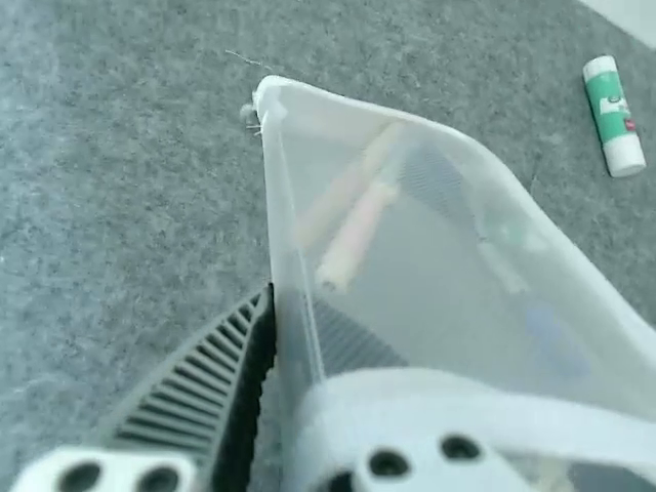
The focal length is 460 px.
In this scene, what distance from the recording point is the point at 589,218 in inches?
12.22

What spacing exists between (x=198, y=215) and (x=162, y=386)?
16.0 cm

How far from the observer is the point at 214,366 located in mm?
101

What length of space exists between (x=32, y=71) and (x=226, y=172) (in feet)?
0.374

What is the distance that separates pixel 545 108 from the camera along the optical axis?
33.0 centimetres

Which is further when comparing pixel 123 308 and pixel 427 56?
pixel 427 56

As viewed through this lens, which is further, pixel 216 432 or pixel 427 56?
pixel 427 56

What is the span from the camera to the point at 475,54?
32.8 cm

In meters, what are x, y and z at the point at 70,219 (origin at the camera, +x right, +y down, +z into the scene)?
(-0.126, -0.014, 0.227)

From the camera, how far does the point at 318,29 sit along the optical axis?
30.0cm

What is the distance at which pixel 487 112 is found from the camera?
314mm

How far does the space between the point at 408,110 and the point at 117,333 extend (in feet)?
0.700

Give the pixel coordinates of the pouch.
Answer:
[441, 278]

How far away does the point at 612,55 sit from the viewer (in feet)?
1.212

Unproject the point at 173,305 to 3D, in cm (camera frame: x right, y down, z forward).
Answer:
(-7.5, 2.8, 22.6)

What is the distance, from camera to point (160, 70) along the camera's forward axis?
26.4cm

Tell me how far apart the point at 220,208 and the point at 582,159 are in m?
0.251

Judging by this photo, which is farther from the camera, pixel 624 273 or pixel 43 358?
pixel 624 273
